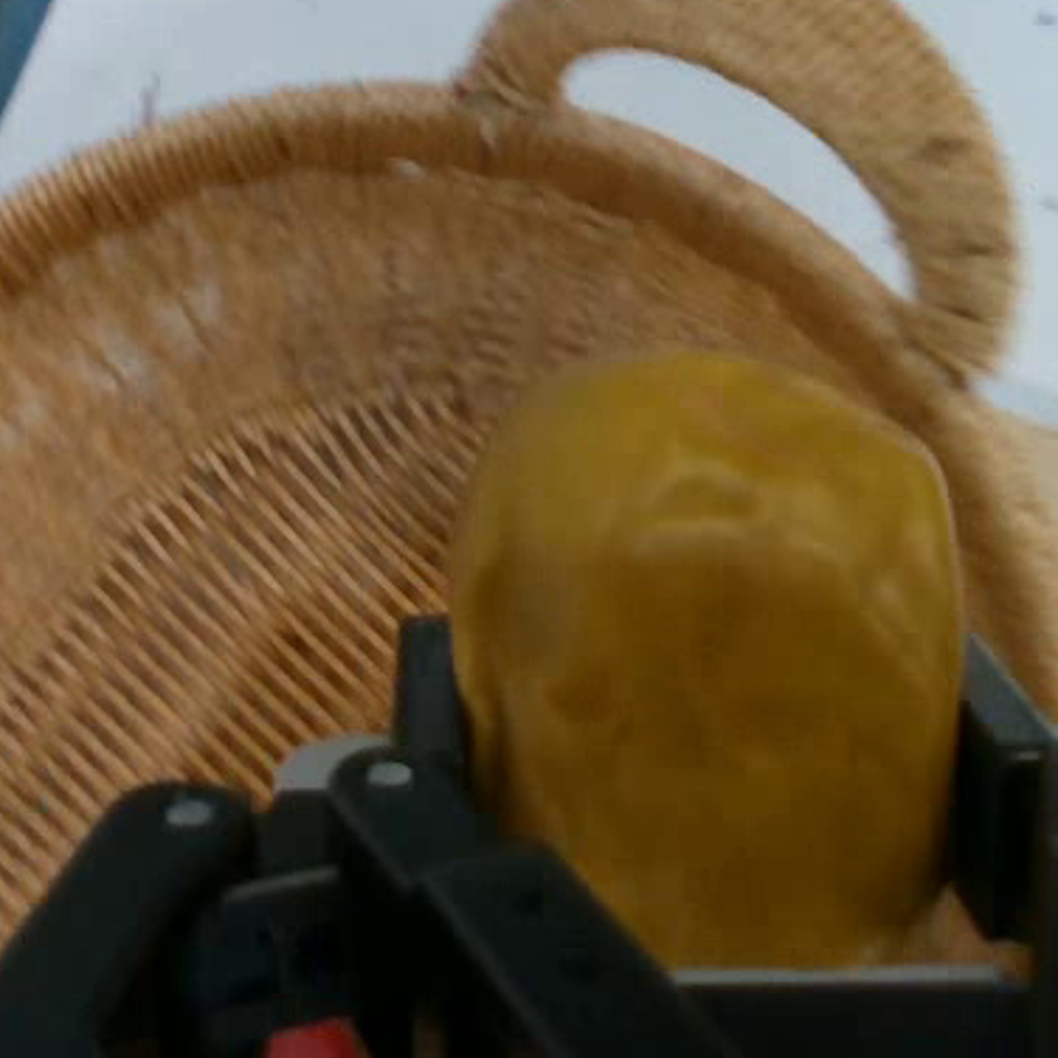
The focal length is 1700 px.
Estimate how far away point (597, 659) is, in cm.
14.9
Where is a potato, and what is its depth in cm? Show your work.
Location: (707, 645)
Edge pixels: (454, 659), (960, 659)
Size in pixels = 960 - 454 = 506 px
Physical size ≈ 4.5 cm
Distance = focal length × physical size / size in pixels = 1700 × 4.5 / 506 = 15.1 cm
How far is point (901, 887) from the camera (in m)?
0.149
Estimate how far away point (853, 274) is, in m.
0.288
